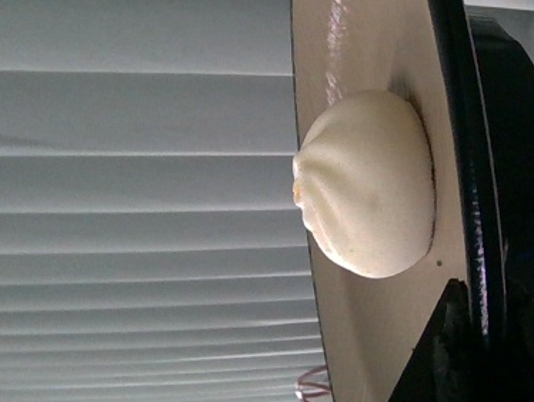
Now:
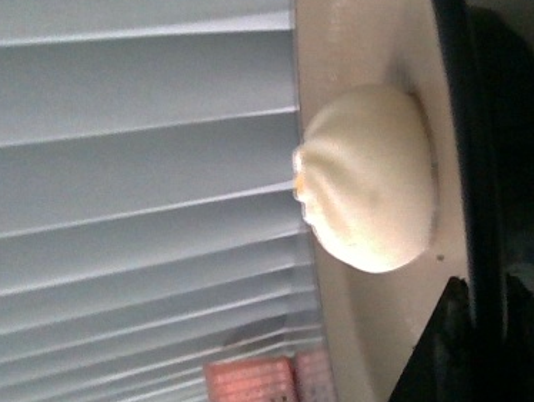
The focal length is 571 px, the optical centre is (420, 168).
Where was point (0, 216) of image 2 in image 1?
[255, 139]
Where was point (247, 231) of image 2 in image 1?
hidden
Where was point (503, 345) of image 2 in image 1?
on the gripper
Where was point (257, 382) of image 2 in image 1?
hidden
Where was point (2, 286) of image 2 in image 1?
[230, 203]
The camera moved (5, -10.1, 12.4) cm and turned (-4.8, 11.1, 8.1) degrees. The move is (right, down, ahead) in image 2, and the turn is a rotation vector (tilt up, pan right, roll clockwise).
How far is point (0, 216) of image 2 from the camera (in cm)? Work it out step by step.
Same point in image 1: (255, 139)
Lens distortion: too large to triangulate
Depth by eye ≈ 54.0 cm
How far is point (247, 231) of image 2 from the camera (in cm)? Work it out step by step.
Same point in image 1: hidden, so can't triangulate
Depth by eye ≈ 73.8 cm
